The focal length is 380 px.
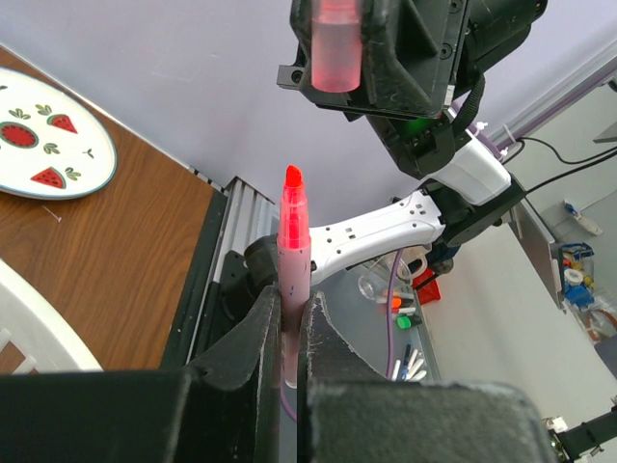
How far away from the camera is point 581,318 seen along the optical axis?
2.138m

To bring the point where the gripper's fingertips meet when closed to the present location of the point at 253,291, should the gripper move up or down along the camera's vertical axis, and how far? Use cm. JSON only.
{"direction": "down", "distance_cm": 5.0}

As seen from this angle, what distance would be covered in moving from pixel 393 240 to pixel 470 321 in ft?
7.280

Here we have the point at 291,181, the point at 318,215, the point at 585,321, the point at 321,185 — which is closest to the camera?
the point at 291,181

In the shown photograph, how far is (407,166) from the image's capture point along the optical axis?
0.310 metres

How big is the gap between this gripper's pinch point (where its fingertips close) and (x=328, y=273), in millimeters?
322

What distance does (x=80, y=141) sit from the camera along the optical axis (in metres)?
0.508

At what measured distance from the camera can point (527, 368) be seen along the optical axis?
207.2 cm

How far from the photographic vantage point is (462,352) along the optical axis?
7.775ft

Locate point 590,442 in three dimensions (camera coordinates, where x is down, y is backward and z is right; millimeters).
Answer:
(449, -805, 597)

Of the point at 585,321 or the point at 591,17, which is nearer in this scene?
the point at 591,17

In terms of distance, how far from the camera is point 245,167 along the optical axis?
72.7 cm

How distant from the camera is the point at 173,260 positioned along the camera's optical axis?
515 mm

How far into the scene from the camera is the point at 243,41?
57.9cm

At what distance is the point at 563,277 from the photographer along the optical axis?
65.7cm

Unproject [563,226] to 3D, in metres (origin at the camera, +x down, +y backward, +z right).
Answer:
(-0.058, -2.546, 1.703)

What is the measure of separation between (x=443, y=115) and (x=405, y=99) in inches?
5.87

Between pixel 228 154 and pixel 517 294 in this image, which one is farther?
pixel 517 294

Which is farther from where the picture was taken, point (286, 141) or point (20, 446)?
point (286, 141)

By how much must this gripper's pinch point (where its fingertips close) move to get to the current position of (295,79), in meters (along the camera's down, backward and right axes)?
(-0.095, -0.023, -0.001)

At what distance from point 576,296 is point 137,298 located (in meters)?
2.484

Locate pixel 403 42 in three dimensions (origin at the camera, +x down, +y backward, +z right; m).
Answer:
(-0.072, -0.140, 0.033)

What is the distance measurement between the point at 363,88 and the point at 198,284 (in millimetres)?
429

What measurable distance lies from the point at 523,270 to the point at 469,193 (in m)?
2.252

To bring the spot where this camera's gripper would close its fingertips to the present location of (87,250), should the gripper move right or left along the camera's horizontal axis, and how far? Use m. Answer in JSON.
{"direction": "left", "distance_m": 0.256}

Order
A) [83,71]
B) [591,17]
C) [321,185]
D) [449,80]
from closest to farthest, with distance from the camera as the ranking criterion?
[449,80] → [591,17] → [83,71] → [321,185]

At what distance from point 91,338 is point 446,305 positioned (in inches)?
100.09
